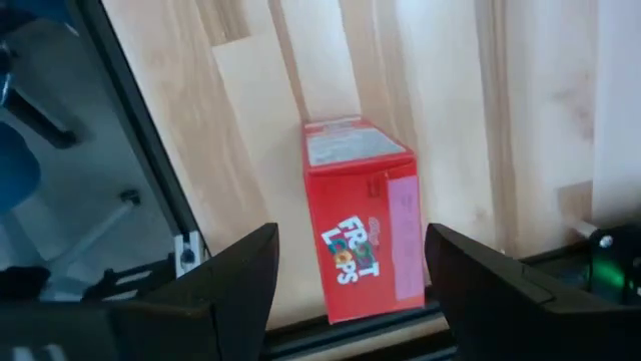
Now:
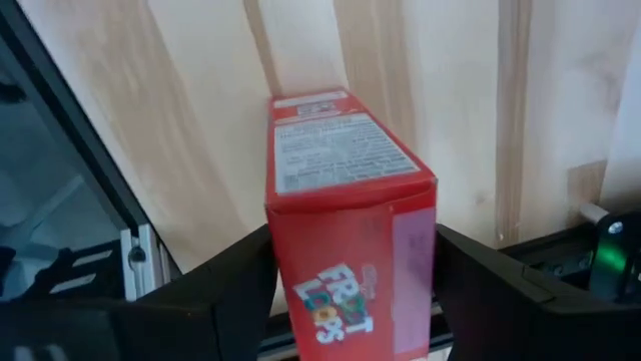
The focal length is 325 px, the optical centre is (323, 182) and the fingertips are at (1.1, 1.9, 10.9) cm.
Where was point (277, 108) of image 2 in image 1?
[307, 128]
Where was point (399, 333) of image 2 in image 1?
[398, 275]
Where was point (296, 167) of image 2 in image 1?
[323, 155]
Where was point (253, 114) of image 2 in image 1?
[289, 136]
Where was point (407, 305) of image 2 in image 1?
[403, 251]
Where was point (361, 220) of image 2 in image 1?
[366, 183]
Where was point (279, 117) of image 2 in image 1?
[309, 132]
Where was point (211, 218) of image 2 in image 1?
[248, 225]
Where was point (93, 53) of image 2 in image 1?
[171, 95]
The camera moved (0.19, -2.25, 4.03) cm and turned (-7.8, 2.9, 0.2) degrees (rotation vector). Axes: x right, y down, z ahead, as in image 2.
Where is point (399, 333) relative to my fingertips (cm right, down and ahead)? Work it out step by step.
In image 1: (398, 275)
Lens distortion: small
Corrected for the turn = (398, 275) rotated by (7.8, -2.9, -0.2) degrees = (379, 228)
Disparity in y = 228 − 333 = -105 px
Pixels from centre = 228 − 182 = 46 px
Depth = (focal length × move down − pixels from centre × move ahead) / disparity = (325 × (-2.25) − 46 × 4.03) / (-105) = (-731.25 − 185.38) / (-105) = -916.63 / (-105) = 8.7 cm
Right of the camera = (x − centre x) × depth / focal length = (399 − 323) × 8.7 / 325 = 2.0 cm
Down from the camera = (y − centre y) × depth / focal length = (333 − 182) × 8.7 / 325 = 4.0 cm
From the fingertips = (right, down, depth) − fingertips = (2.0, 4.0, 8.7) − (1.1, 1.9, 10.9) = (0.9, 2.1, -2.2) cm
Between the fingers? maybe
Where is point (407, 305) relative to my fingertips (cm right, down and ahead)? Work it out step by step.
In image 1: (403, 251)
Lens distortion: small
Corrected for the turn = (403, 251) rotated by (7.8, -2.9, -0.2) degrees = (385, 205)
Disparity in y = 205 − 305 = -100 px
Pixels from centre = 205 − 182 = 23 px
Depth = (focal length × move down − pixels from centre × move ahead) / disparity = (325 × (-2.25) − 23 × 4.03) / (-100) = (-731.25 − 92.69) / (-100) = -823.94 / (-100) = 8.2 cm
Right of the camera = (x − centre x) × depth / focal length = (407 − 323) × 8.2 / 325 = 2.1 cm
Down from the camera = (y − centre y) × depth / focal length = (305 − 182) × 8.2 / 325 = 3.1 cm
From the fingertips = (right, down, depth) − fingertips = (2.1, 3.1, 8.2) − (1.1, 1.9, 10.9) = (1.0, 1.2, -2.7) cm
Between the fingers? maybe
